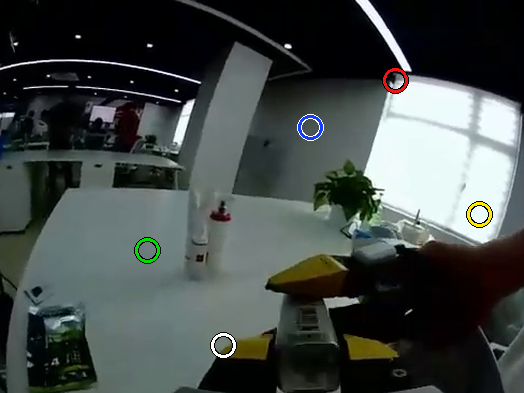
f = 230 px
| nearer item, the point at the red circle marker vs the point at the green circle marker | The point at the green circle marker |
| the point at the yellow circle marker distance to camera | 153.9 centimeters |
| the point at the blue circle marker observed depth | 316.8 centimeters |
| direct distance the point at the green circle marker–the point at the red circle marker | 320.6 centimeters |
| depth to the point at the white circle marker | 27.1 centimeters |
